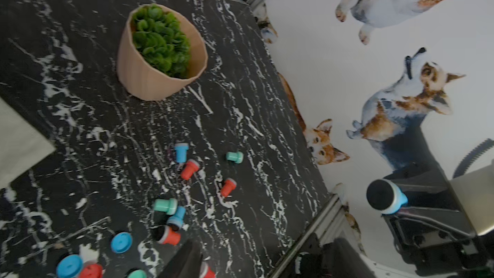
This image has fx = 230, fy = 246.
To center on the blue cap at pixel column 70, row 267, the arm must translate left.
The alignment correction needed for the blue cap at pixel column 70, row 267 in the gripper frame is 10 in to the left and 8 in down.
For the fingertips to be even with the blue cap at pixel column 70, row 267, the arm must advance 5 in.
